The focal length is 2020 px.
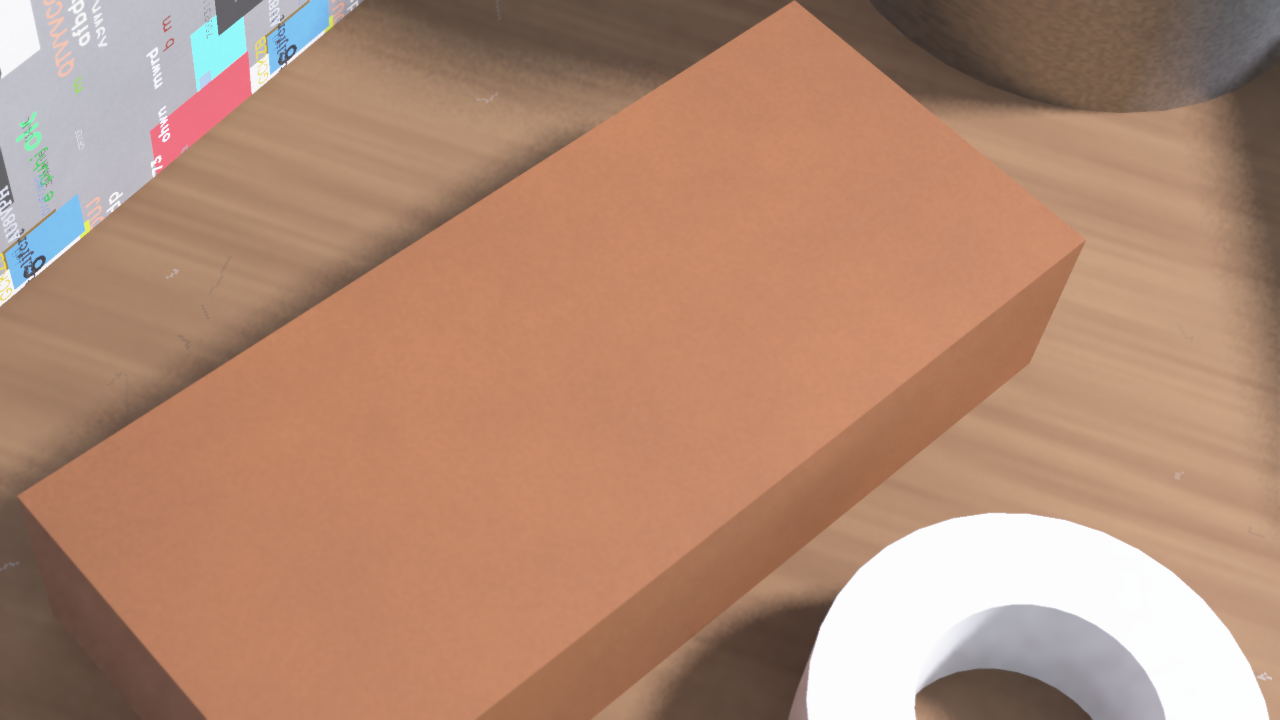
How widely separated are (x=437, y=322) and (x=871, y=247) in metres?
0.060

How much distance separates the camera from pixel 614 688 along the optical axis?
263mm

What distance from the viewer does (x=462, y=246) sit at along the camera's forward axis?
26.8cm

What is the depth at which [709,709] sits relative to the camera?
0.877ft

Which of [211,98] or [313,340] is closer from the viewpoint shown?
[313,340]

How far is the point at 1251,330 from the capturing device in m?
0.312

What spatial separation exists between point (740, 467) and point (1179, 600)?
0.199 feet

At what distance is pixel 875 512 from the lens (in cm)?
28.7

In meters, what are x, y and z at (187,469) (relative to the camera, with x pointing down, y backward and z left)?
(0.013, -0.245, 0.055)

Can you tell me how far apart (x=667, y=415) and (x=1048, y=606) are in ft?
0.180

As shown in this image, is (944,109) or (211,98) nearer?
(211,98)

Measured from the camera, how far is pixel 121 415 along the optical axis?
28.4 centimetres

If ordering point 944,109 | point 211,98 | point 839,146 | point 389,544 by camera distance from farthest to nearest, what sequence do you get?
point 944,109 > point 211,98 > point 839,146 > point 389,544

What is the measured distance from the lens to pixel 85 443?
0.280m

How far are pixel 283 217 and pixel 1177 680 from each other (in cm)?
14.6

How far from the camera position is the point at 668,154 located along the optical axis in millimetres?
280

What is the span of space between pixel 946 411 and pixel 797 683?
46mm

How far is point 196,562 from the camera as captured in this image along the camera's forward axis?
0.781ft

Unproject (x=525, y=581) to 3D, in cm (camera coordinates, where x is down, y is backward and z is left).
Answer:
(2.6, -24.1, 1.4)

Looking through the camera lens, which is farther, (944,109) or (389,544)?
(944,109)

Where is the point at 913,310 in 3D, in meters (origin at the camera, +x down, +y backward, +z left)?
(-0.007, -0.269, -0.036)

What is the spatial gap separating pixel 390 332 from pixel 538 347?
0.062 ft

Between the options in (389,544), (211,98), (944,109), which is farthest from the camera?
(944,109)
